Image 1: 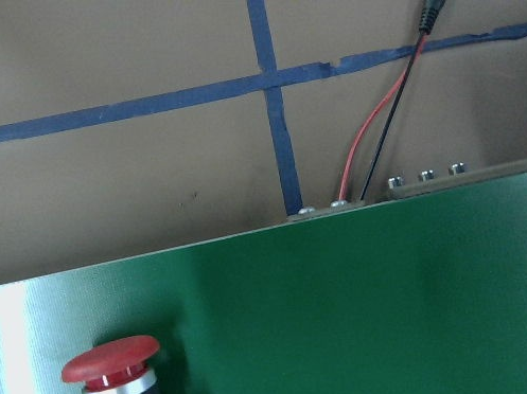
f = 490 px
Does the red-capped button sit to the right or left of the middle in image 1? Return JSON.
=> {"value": "left"}
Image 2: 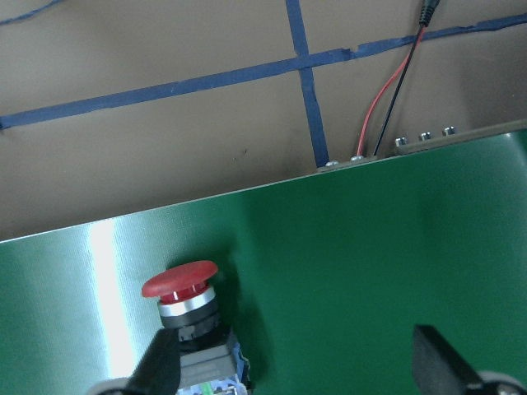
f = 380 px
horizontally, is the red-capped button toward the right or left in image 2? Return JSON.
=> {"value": "left"}
